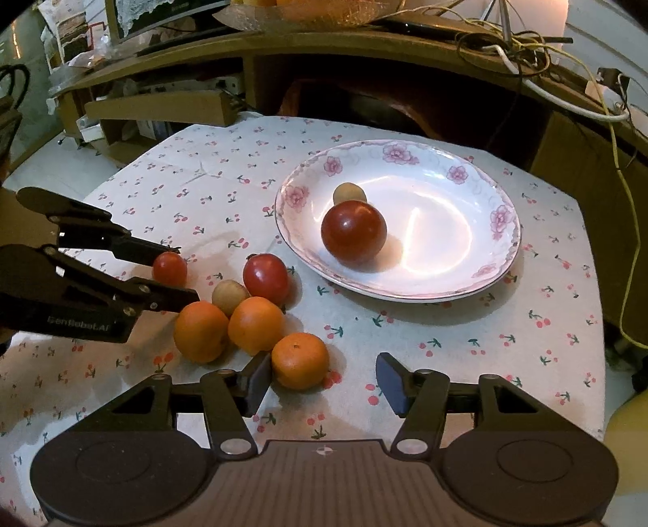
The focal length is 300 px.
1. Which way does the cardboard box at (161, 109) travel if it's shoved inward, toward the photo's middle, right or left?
right
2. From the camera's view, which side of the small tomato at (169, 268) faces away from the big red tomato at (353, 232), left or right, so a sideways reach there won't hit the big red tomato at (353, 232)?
left
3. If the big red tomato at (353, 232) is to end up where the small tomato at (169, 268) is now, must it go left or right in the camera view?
left
